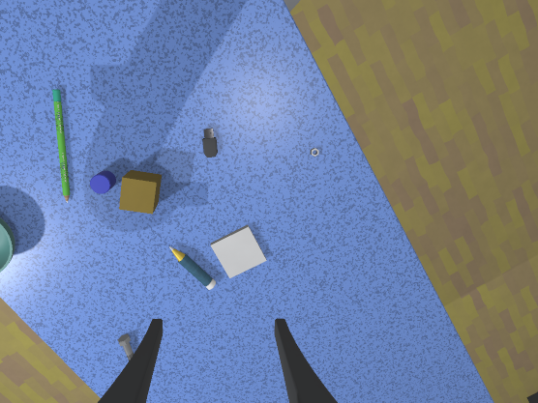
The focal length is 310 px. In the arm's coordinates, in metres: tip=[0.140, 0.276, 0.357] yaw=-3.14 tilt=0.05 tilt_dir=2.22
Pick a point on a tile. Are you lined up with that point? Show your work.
Tile: pixel (238, 251)
Spot straight below the gripper: (215, 178)
Gap right in the image: about 0.034 m
Gap up in the image: about -0.103 m
Image right, in the arm's axes = (cos(yaw), sin(yaw)) = (cos(-3.14), sin(-3.14)) = (-1.000, -0.002)
Image up, in the arm's axes = (-sin(yaw), cos(yaw)) = (0.002, -1.000)
Move = gap right * image right + gap up * image up = 0.034 * (-1.000, -0.002) + (-0.103) * (0.002, -1.000) = (-0.034, 0.103) m
Goal = tip + move = (0.140, 0.276) + (-0.034, 0.103) = (0.106, 0.379) m
Distance to move = sqrt((-0.034)^2 + 0.103^2) = 0.108 m
Lined up (within 0.02 m)? 0.108 >= 0.02, so no
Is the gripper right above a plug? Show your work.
Plug: pixel (209, 143)
Spot straight below the gripper: (215, 178)
Gap right in the image: about -0.007 m
Gap up in the image: about 0.047 m
Image right, in the arm's axes = (cos(yaw), sin(yaw)) = (cos(-3.14), sin(-3.14)) = (-1.000, -0.002)
Image up, in the arm's axes = (-sin(yaw), cos(yaw)) = (0.002, -1.000)
Move = gap right * image right + gap up * image up = -0.007 * (-1.000, -0.002) + 0.047 * (0.002, -1.000) = (0.007, -0.047) m
Goal = tip + move = (0.140, 0.276) + (0.007, -0.047) = (0.147, 0.229) m
Distance to move = sqrt(0.007^2 + (-0.047)^2) = 0.048 m
Lined up (within 0.02 m)? 0.048 >= 0.02, so no
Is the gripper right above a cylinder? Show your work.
Cylinder: pixel (103, 182)
Spot straight below the gripper: (215, 178)
Gap right in the image: about -0.137 m
Gap up in the image: about 0.000 m
Image right, in the arm's axes = (cos(yaw), sin(yaw)) = (cos(-3.14), sin(-3.14)) = (-1.000, -0.002)
Image up, in the arm's axes = (-sin(yaw), cos(yaw)) = (0.002, -1.000)
Move = gap right * image right + gap up * image up = -0.137 * (-1.000, -0.002) + 0.000 * (0.002, -1.000) = (0.137, 0.000) m
Goal = tip + move = (0.140, 0.276) + (0.137, 0.000) = (0.277, 0.276) m
Distance to move = sqrt(0.137^2 + 0.000^2) = 0.137 m
Lined up (within 0.02 m)? 0.137 >= 0.02, so no
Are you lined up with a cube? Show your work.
Cube: pixel (139, 191)
Spot straight below the gripper: (215, 178)
Gap right in the image: about -0.089 m
Gap up in the image: about -0.007 m
Image right, in the arm's axes = (cos(yaw), sin(yaw)) = (cos(-3.14), sin(-3.14)) = (-1.000, -0.002)
Image up, in the arm's axes = (-sin(yaw), cos(yaw)) = (0.002, -1.000)
Move = gap right * image right + gap up * image up = -0.089 * (-1.000, -0.002) + (-0.007) * (0.002, -1.000) = (0.089, 0.007) m
Goal = tip + move = (0.140, 0.276) + (0.089, 0.007) = (0.229, 0.283) m
Distance to move = sqrt(0.089^2 + 0.007^2) = 0.089 m
Lined up (within 0.02 m)? 0.089 >= 0.02, so no
